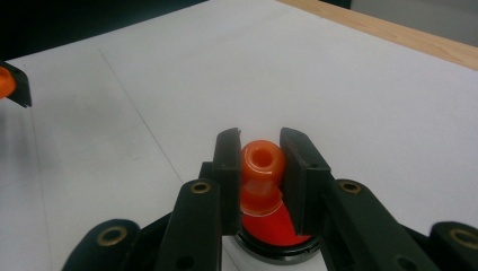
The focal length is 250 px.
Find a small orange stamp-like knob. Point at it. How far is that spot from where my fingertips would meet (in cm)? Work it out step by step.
Where the fingertips would meet: at (257, 154), depth ≈ 11.2 cm
Small orange stamp-like knob: at (263, 160), depth ≈ 9.6 cm
Ahead = object depth - fingertip depth = 9.6 - 11.2 = -1.6 cm
Right of the fingertips ≈ 0.1 cm
Down from the fingertips ≈ 0.2 cm
Total distance = √(ahead² + right² + down²) = √((-1.6)² + 0.1² + 0.2²) = 1.6 cm
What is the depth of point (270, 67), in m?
0.280
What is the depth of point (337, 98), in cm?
23.2
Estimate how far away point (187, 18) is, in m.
0.394
